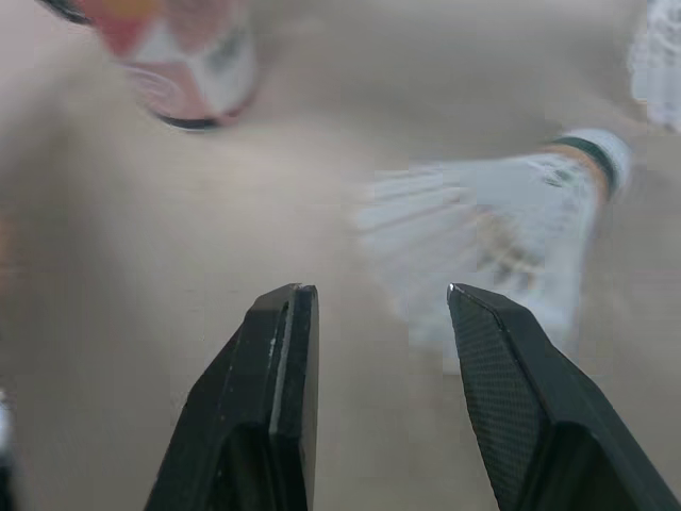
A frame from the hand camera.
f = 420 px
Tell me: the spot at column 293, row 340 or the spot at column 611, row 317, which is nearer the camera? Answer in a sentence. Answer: The spot at column 293, row 340 is closer to the camera.
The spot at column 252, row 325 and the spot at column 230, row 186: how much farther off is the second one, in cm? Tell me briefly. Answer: Approximately 10.4 cm.
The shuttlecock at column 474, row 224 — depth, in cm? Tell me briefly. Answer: About 14.0 cm from the camera.
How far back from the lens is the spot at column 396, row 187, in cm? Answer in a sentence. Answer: That's 15.2 cm.
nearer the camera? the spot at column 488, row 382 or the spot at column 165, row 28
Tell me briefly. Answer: the spot at column 488, row 382
